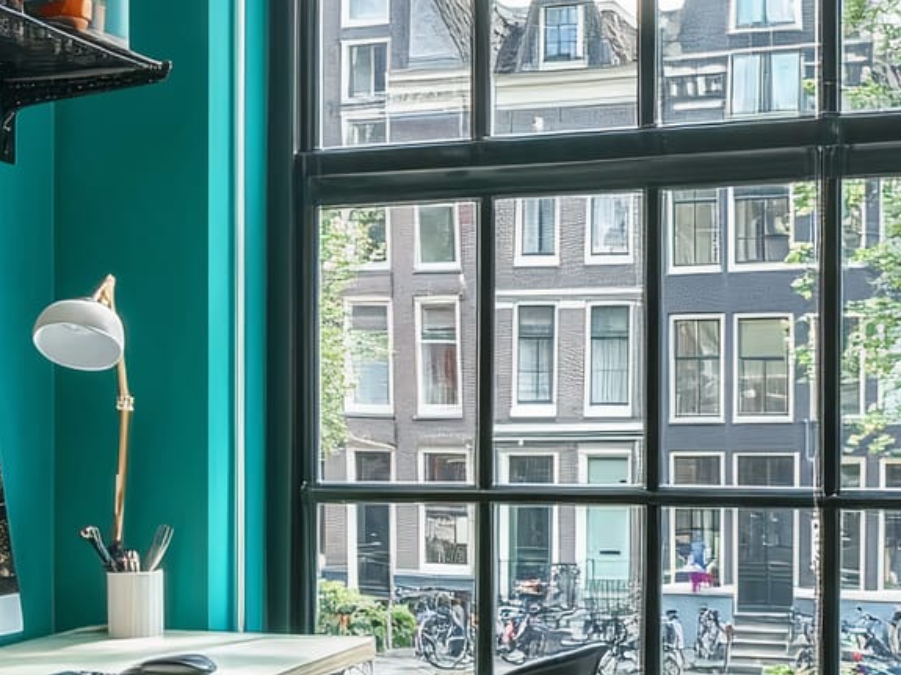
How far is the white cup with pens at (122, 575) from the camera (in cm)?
275.8
